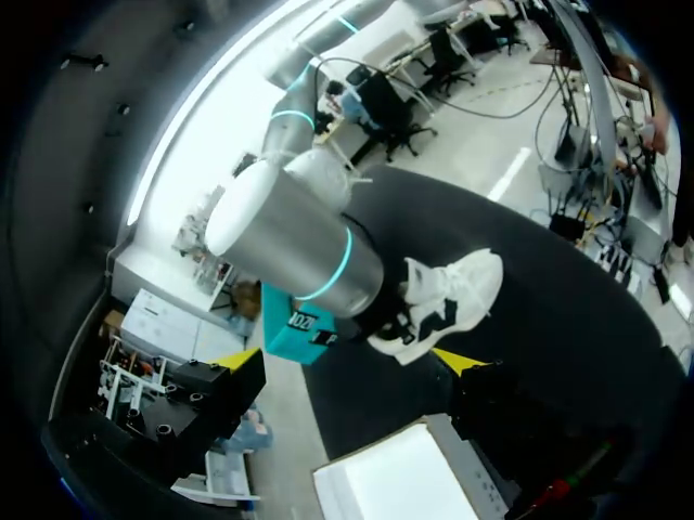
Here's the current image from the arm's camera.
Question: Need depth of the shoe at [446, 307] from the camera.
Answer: 35.0cm

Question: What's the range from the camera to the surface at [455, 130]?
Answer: 185.8cm

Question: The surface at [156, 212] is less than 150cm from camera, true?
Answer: no

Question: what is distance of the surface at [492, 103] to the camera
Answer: 158.9cm

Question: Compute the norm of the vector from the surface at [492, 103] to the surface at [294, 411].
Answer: 362.4cm

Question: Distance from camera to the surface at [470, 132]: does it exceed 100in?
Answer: no

